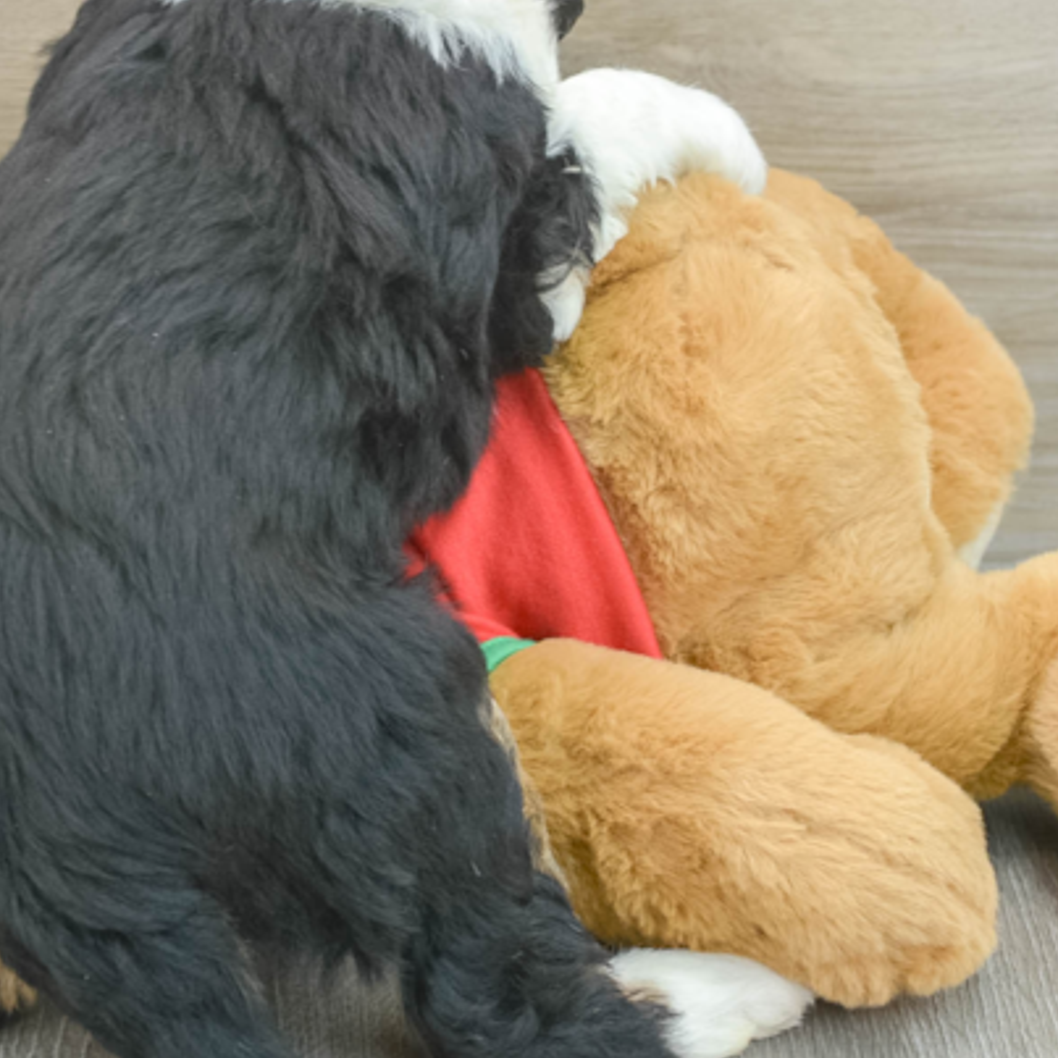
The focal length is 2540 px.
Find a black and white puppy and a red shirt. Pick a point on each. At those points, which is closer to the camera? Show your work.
Black and white puppy: pixel (245, 492), depth ≈ 56.2 cm
Red shirt: pixel (534, 536), depth ≈ 63.2 cm
Comparison: 56.2 < 63.2
Closer: black and white puppy
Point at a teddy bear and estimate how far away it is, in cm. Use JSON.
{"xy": [736, 634], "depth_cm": 64.3}
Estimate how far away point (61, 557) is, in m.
0.56
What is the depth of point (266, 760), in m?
0.55
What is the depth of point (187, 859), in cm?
55.4
